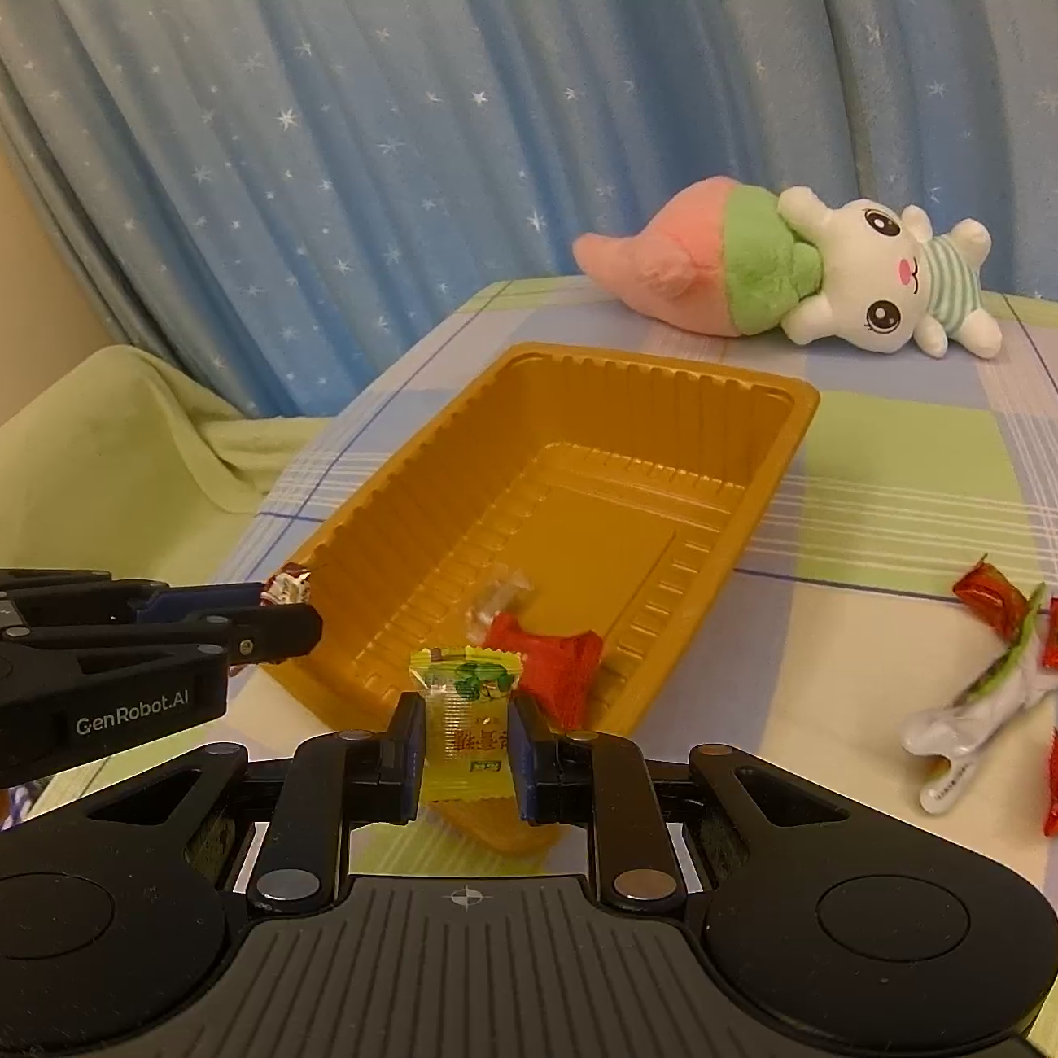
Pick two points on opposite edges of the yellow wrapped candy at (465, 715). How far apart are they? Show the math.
Real size: about 3.9 cm
Opposite edges: (465, 646), (465, 804)
Size in the image = 804 - 646 = 158 px
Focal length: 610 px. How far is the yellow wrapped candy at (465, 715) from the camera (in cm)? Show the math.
Distance = focal length * real size / size in the image = 610 * 3.9 / 158 = 15.1 cm
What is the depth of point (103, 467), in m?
1.07
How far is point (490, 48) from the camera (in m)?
0.51
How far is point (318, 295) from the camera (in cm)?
102.4
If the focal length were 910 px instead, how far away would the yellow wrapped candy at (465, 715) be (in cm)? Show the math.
Distance = focal length * real size / size in the image = 910 * 3.9 / 158 = 22.5 cm
